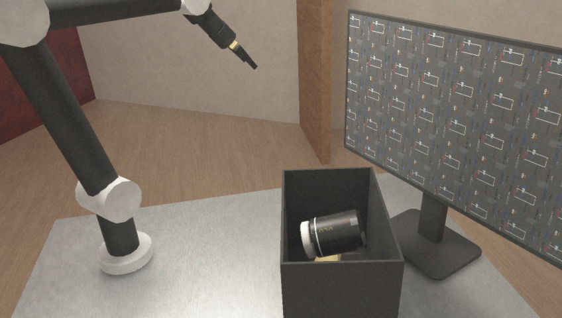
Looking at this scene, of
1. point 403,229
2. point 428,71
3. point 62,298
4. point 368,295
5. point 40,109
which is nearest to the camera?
point 368,295

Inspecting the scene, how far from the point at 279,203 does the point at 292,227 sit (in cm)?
20.3

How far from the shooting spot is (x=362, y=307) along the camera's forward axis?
733mm

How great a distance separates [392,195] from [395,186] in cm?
5.2

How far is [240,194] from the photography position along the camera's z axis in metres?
1.266

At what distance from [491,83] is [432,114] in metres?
0.152

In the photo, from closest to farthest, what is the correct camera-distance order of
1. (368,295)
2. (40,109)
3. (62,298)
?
1. (368,295)
2. (40,109)
3. (62,298)

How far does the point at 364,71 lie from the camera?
1.034m

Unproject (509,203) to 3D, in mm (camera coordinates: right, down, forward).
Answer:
(432, 85, 805)

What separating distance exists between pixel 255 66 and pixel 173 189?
58.95 inches

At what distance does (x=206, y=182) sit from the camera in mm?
2591

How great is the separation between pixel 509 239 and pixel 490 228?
0.043 m

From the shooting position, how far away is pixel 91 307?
0.912 m

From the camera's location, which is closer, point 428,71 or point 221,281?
point 428,71

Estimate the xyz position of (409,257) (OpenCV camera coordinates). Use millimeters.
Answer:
(297, 228, 987)

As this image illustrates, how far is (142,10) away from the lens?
0.930 m

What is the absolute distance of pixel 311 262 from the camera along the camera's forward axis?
68.8 cm

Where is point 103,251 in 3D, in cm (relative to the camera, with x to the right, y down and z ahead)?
(-42.5, 22.1, 101.7)

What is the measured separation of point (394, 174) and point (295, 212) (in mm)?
268

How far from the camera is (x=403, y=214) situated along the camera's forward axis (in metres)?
1.127

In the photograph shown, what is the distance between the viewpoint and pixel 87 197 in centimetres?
91.9

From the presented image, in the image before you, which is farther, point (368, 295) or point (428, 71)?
point (428, 71)

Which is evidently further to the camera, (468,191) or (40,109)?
(468,191)
